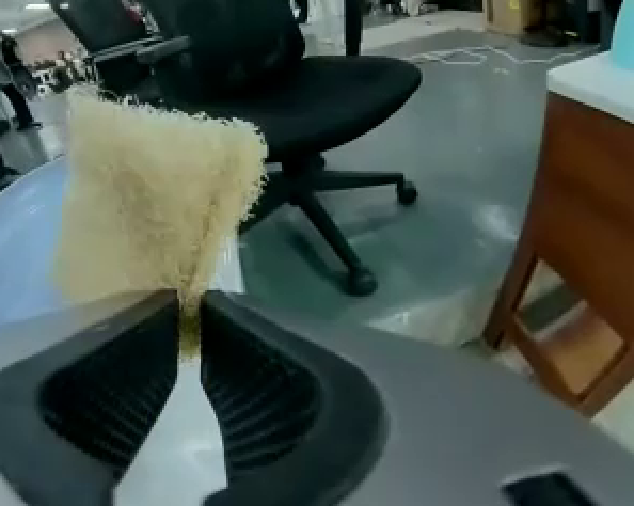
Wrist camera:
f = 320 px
> Does the camera see the spot at pixel (x=92, y=274) at a greater distance than the spot at pixel (x=284, y=39)?
No.
> Which one is deeper in the image, the spot at pixel (x=180, y=13) or the spot at pixel (x=406, y=159)?
The spot at pixel (x=406, y=159).
> Give me the range from the camera to the spot at pixel (x=438, y=240). (in millimetres)
Roughly 918 mm.
> Determine whether the spot at pixel (x=218, y=319) is positioned farther from the camera than the spot at pixel (x=366, y=383).
Yes.
> Distance of the spot at pixel (x=218, y=319) relative to the spot at pixel (x=438, y=240)? (in millimetres)
Roughly 893 mm.
